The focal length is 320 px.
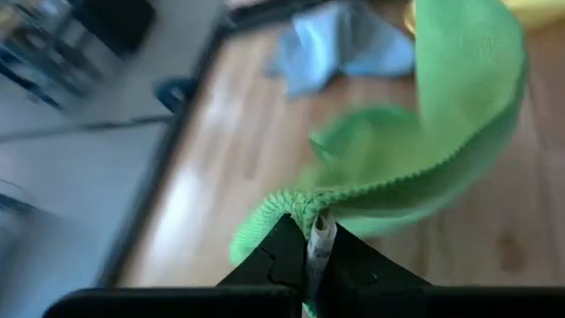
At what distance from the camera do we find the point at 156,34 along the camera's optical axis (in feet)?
10.654

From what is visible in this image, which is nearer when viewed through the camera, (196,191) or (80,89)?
(196,191)

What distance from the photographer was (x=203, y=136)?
54.5 centimetres

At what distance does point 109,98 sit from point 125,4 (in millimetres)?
983

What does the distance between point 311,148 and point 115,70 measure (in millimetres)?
3440

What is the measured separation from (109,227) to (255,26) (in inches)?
74.11

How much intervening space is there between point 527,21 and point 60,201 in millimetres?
2935

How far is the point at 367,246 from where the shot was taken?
7.4 centimetres

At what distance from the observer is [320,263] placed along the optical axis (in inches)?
3.06

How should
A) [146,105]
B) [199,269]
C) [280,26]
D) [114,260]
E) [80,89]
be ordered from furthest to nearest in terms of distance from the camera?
[80,89] → [146,105] → [280,26] → [114,260] → [199,269]

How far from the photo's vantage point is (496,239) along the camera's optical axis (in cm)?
27.7

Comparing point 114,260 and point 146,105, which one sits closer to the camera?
point 114,260

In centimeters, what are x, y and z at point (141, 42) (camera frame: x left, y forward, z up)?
(146.4, 329.7, 120.6)

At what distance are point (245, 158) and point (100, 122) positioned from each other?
9.329 feet

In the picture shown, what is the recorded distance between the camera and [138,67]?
9.946ft

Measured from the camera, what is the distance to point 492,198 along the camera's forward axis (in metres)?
0.295

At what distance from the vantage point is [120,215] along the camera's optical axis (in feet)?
6.691

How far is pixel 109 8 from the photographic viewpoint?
301.0cm

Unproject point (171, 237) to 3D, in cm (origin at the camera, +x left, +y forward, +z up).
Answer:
(16.3, 45.8, -11.4)

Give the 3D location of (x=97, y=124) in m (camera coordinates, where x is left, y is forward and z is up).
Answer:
(1.662, 2.827, 0.312)

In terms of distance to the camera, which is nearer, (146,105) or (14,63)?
(146,105)

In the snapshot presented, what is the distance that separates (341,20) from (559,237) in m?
0.399

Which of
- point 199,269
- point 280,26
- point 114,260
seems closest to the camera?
point 199,269
